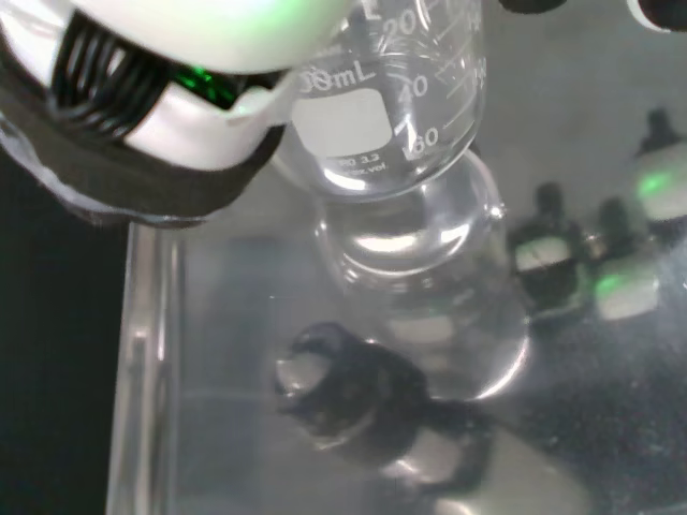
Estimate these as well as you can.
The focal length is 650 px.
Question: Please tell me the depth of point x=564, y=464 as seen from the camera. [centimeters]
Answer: 18

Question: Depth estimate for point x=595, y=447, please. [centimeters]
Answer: 18

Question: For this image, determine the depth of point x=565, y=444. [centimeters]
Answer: 18

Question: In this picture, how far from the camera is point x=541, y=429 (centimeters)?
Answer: 19

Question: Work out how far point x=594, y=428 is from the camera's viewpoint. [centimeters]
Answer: 18

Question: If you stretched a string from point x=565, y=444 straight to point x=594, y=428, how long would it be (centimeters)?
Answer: 1

